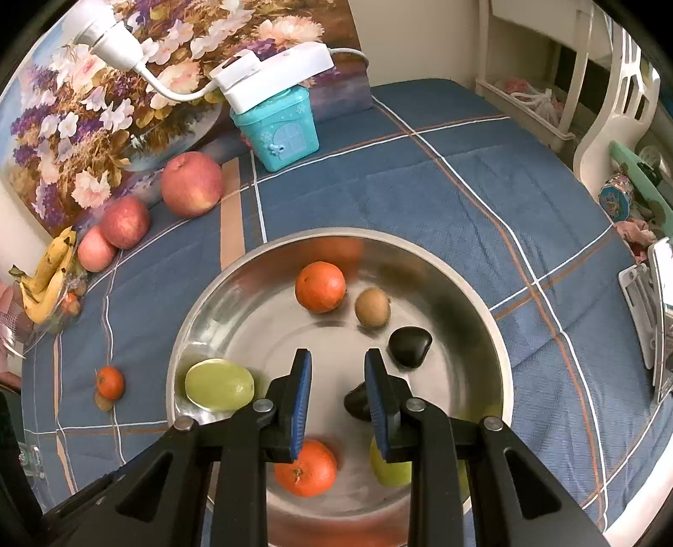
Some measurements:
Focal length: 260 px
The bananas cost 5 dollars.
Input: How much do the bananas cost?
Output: 5 dollars
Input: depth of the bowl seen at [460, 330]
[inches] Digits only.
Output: 6.0
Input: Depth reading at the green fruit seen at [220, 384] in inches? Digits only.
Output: 5.8
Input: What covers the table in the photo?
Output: The table is covered with a blue cloth that has white and orange-brown lines.
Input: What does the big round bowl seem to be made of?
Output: Shiny metal
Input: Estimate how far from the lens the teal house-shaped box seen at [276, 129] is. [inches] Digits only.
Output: 9.3
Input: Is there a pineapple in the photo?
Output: No, there isn't
